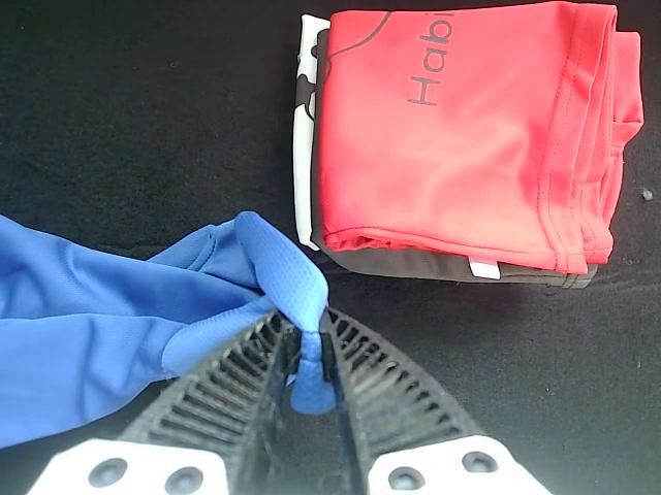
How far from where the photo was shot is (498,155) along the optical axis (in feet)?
0.82

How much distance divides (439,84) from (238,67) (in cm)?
13.5

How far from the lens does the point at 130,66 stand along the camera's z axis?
300 mm

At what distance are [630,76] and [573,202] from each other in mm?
79

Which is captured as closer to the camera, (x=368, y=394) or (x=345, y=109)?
(x=368, y=394)

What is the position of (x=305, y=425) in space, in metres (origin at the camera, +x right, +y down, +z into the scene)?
(-0.012, 0.109, 0.278)

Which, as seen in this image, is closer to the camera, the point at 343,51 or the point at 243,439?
the point at 243,439

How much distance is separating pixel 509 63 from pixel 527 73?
1.1cm

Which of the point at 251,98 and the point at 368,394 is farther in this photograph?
the point at 251,98

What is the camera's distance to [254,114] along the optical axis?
306mm

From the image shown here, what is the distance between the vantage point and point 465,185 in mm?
242

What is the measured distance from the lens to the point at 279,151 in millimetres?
305

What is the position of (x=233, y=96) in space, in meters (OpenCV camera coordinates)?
(-0.060, -0.094, 0.306)

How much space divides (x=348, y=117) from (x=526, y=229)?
0.11 m

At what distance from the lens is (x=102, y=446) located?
0.253 ft

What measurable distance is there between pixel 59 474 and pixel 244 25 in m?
0.30

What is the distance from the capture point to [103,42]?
0.30 meters

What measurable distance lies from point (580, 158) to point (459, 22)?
0.10 metres

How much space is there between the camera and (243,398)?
0.09 m

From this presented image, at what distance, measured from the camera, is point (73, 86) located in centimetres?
29.2

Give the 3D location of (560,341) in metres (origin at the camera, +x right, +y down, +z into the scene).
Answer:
(0.155, 0.067, 0.312)
